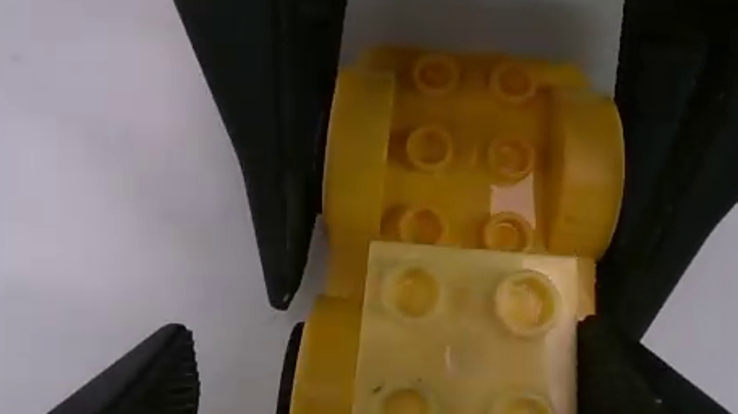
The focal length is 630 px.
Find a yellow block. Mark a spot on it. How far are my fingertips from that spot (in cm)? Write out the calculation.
Where the fingertips would meet: at (384, 355), depth ~ 9.5 cm
Yellow block: at (466, 361), depth ~ 9.5 cm
Ahead = object depth - fingertip depth = 9.5 - 9.5 = 0.0 cm
Right of the fingertips ~ 1.2 cm
Down from the fingertips ~ 0.1 cm
Straight-line distance = sqrt(ahead**2 + right**2 + down**2) = sqrt(0.0**2 + 1.2**2 + 0.1**2) = 1.2 cm
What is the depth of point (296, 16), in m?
0.100
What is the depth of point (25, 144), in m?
0.148
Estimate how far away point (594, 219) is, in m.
0.117
